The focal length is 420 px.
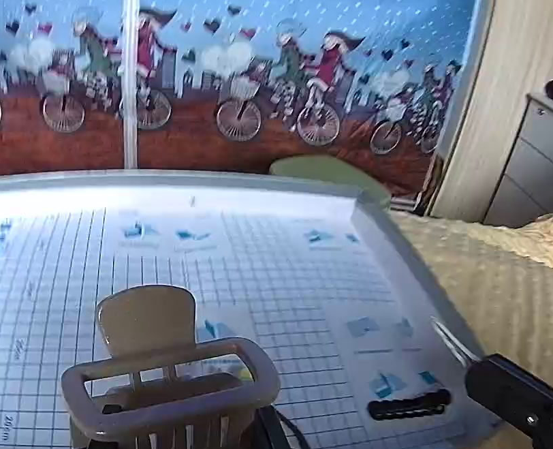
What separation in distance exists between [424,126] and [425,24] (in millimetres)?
276

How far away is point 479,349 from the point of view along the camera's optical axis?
0.795ft

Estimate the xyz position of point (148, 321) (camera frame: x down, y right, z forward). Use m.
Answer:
(0.029, -0.039, 0.120)

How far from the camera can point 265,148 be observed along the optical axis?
92.9 centimetres

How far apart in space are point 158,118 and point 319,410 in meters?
0.75

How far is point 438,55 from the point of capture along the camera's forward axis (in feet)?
2.97

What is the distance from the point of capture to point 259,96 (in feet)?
2.78

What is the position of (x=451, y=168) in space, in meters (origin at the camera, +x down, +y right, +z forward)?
(-0.181, 0.517, 1.159)

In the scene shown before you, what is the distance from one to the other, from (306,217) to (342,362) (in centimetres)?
15.6

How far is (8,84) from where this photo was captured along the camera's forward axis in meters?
0.71

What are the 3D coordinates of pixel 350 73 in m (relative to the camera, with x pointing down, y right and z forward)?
(-0.328, 0.168, 0.858)

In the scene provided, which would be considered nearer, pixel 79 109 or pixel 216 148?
pixel 79 109

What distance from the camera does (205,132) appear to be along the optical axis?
87.6cm

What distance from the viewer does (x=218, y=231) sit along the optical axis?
1.085 ft

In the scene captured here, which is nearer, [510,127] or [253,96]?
[253,96]

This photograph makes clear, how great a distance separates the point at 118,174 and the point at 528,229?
0.68m

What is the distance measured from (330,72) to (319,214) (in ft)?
1.86

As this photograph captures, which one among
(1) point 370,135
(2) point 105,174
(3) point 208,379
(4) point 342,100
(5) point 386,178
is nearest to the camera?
(3) point 208,379

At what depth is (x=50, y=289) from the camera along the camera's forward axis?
23.8 cm

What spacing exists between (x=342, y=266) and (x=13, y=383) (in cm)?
24.9

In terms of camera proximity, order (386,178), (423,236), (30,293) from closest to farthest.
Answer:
1. (30,293)
2. (423,236)
3. (386,178)

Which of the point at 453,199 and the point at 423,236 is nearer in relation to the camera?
the point at 423,236

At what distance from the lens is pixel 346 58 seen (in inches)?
32.86
